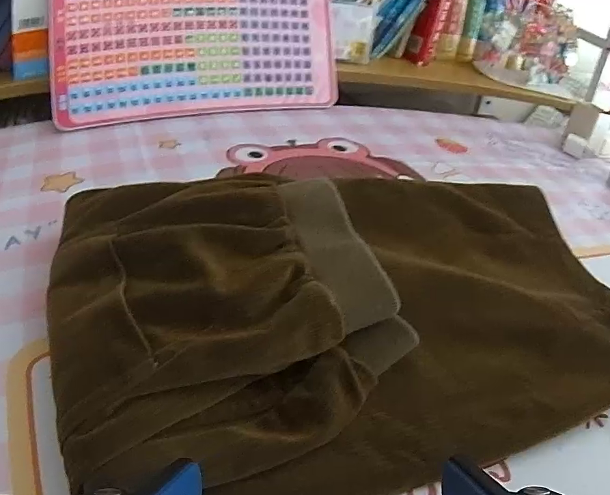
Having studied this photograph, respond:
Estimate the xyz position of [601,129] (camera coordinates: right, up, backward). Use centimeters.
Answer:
(41.3, 18.6, -62.8)

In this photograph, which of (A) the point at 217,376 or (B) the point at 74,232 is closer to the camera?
(A) the point at 217,376

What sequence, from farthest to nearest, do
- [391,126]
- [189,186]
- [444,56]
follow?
[444,56] > [391,126] > [189,186]

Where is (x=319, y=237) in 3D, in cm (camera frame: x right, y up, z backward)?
(0.7, 0.5, -25.3)

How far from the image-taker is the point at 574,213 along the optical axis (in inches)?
18.70

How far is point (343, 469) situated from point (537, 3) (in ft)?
2.48

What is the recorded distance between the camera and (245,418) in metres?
0.20

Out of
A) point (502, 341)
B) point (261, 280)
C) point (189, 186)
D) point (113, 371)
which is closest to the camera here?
point (113, 371)

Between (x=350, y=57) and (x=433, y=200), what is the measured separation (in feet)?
1.09

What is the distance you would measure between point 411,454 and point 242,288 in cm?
10.3

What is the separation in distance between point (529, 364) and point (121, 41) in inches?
18.12

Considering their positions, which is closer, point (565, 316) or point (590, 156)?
point (565, 316)

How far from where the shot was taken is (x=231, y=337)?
0.643ft

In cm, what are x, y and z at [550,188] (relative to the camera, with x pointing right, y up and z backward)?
(26.6, 7.4, -51.4)

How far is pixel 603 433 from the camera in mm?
239

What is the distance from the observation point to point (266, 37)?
20.96 inches

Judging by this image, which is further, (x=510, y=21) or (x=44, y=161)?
(x=510, y=21)

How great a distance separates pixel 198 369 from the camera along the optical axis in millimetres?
187

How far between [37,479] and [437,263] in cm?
25.5

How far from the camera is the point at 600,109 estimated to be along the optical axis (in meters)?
0.64

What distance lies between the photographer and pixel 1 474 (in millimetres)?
175

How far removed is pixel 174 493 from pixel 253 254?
0.14m

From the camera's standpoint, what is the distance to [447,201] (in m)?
0.37
